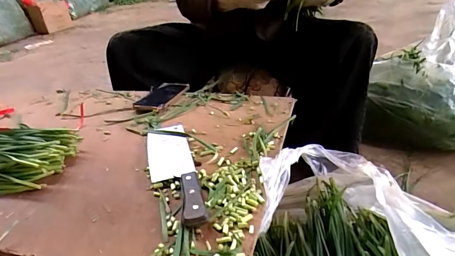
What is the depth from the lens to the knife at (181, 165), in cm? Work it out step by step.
Opposite edges: (162, 127), (191, 226)
Real size across the view ≈ 16.4 cm
Size in pixels = √((191 - 162)² + (226 - 127)²) = 103 px
Focal length ≈ 310 px
Distance = focal length × real size / size in pixels = 310 × 16.4 / 103 = 49.4 cm
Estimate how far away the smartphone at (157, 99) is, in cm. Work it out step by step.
Opposite edges: (133, 107), (189, 85)
Real size across the view ≈ 15.0 cm
Size in pixels = √((189 - 133)² + (107 - 85)²) = 60 px
Distance = focal length × real size / size in pixels = 310 × 15.0 / 60 = 77.5 cm
